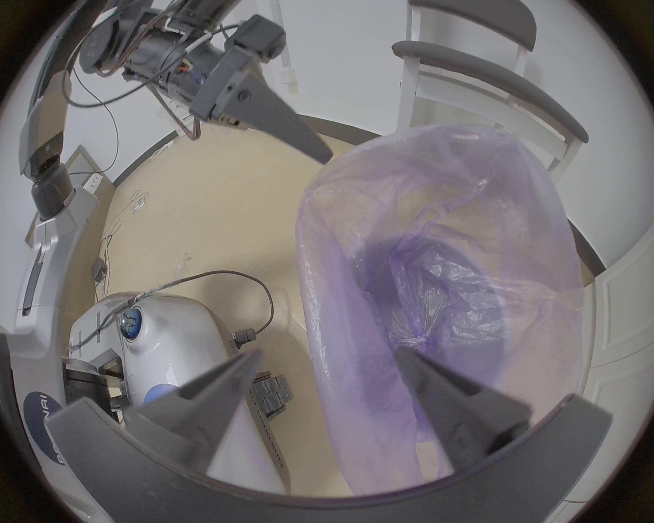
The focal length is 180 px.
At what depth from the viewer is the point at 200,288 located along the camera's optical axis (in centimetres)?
46.3

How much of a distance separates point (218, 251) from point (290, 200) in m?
0.297

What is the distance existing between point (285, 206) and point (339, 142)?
48.4 cm

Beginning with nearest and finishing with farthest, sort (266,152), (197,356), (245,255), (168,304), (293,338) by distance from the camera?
(197,356) < (168,304) < (293,338) < (245,255) < (266,152)

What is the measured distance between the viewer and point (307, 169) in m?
0.676

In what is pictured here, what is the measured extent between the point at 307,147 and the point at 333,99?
2.798 ft

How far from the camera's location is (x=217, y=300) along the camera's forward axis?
0.440m

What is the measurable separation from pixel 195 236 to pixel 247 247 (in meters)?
0.258

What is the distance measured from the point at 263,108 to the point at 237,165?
918 millimetres

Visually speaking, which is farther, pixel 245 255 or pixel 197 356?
pixel 245 255

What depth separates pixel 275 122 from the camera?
3.12 inches

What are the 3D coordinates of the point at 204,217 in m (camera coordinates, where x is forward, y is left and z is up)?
(0.610, 0.490, 0.176)

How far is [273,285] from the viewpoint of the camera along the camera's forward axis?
0.449 metres

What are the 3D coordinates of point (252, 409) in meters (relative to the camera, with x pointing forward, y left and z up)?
(0.161, 0.087, -0.174)

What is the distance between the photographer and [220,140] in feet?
3.353

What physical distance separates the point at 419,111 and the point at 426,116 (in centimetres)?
9.1

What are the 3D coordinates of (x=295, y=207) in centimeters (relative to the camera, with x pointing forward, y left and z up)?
(57.5, 10.4, 18.3)

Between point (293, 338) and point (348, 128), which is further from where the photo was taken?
point (348, 128)

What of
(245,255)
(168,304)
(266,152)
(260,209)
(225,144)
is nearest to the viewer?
(168,304)

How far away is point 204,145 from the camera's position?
1032mm

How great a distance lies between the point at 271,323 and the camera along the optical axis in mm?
402

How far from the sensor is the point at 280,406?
232mm

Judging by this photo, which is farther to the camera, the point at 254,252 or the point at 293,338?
the point at 254,252
